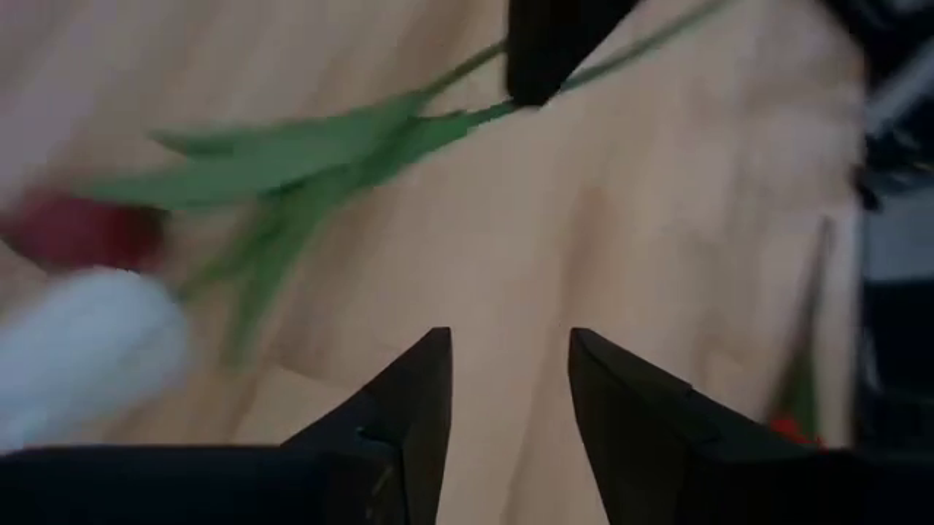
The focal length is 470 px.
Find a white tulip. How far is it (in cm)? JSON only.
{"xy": [92, 343], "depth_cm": 16.3}
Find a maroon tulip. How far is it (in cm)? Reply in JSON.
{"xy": [73, 232], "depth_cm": 16.8}
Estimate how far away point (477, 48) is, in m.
0.27
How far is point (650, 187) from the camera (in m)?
0.33
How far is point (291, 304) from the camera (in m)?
0.20
